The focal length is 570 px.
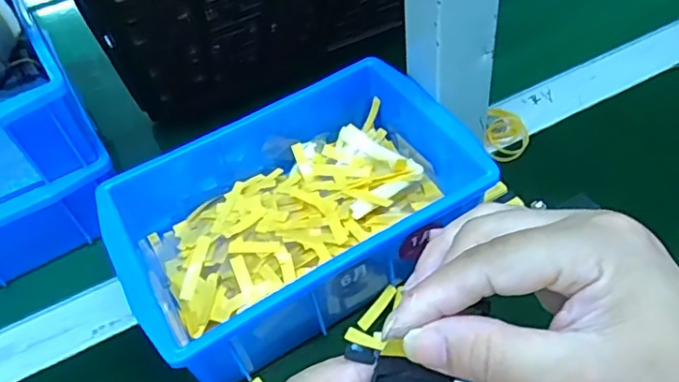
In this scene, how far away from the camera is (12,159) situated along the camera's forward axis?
13.08 inches

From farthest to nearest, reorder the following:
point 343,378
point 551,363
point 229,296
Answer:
point 229,296
point 343,378
point 551,363

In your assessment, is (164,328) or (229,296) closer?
(164,328)

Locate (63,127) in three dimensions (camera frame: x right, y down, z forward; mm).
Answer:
(-158, -36, 335)

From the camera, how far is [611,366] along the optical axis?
15.5cm

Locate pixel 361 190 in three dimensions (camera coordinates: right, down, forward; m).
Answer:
(0.014, 0.000, 0.355)

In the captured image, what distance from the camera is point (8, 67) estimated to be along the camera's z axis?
0.360 metres

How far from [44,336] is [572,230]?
0.319 m

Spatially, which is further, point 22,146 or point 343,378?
point 22,146

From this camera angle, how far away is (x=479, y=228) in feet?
0.648

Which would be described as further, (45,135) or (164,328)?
(45,135)

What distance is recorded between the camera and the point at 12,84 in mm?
353

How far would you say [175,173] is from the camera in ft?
1.213

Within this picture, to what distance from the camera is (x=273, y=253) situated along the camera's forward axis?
334mm

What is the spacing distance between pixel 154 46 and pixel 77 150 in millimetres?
80

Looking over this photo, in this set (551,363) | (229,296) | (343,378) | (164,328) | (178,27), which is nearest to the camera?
(551,363)

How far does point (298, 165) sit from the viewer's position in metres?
0.389

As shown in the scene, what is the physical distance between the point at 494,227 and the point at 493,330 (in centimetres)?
3.8

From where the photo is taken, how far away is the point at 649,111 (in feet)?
1.383

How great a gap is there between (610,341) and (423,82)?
8.91 inches

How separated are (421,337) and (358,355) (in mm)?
23

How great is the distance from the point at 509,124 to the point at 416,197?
0.109 metres

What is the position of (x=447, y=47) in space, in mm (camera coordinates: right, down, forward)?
(61, -81, 318)
